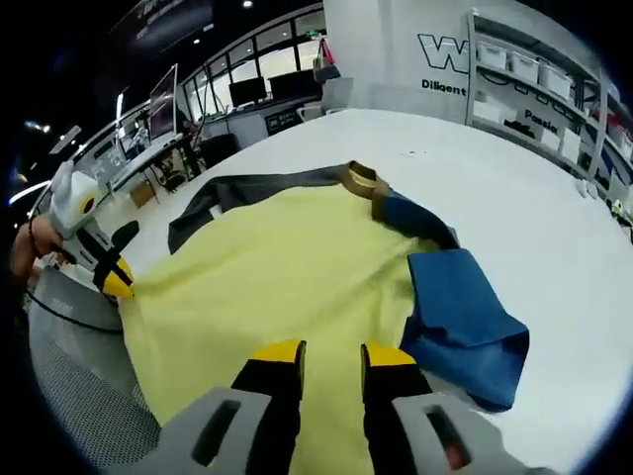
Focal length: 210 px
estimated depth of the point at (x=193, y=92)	3614mm
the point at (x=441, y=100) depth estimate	756mm
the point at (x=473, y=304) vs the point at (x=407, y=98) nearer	the point at (x=473, y=304)
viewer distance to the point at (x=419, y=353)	119mm
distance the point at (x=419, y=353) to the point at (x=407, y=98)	1167mm
